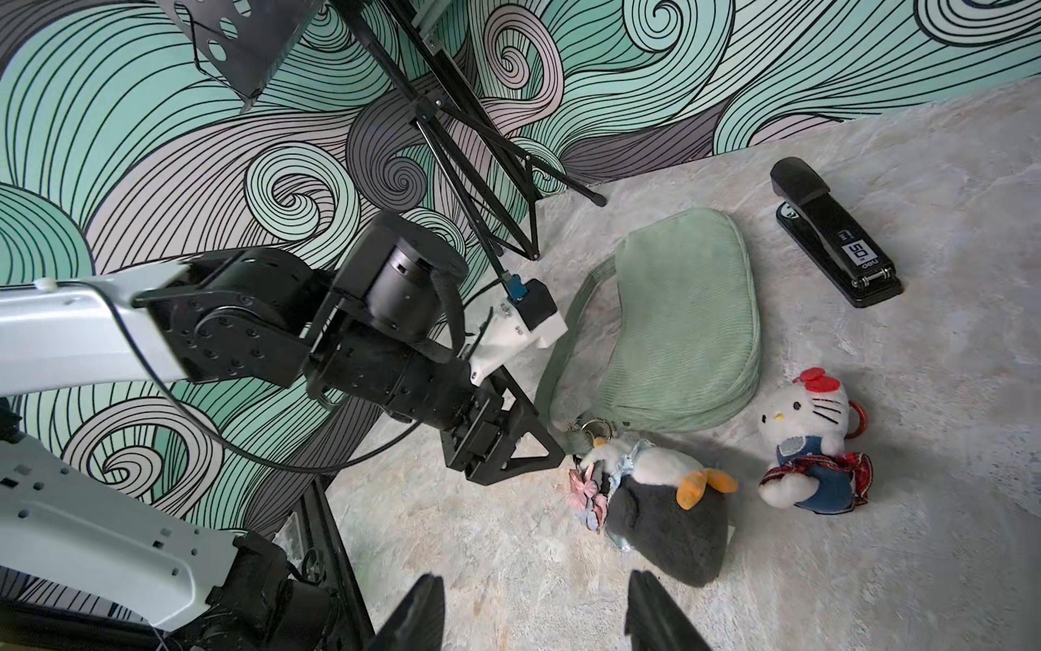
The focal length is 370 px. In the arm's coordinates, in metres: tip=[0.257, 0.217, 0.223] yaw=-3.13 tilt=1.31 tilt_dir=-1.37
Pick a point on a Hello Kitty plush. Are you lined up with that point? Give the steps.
Hello Kitty plush: pixel (806, 446)
Going straight down, the gripper lands at: (739, 638)
Error right in the image ≈ 0.078 m
Error up in the image ≈ 0.082 m
Image right, in the arm's axes = (cos(yaw), sin(yaw)) = (cos(-3.13), sin(-3.13)) = (-1.000, -0.012)
Image up, in the arm's axes = (-sin(yaw), cos(yaw)) = (0.012, -1.000)
Move = error right × image right + error up × image up = 0.078 × (-1.000, -0.012) + 0.082 × (0.012, -1.000) = (-0.077, -0.083) m
Goal = tip + move = (0.257, 0.217) + (-0.077, -0.083) = (0.180, 0.134) m
Distance to move = √((-0.077)² + (-0.083)²) = 0.113 m
Lined up (within 0.02 m)? 0.113 ≥ 0.02, so no
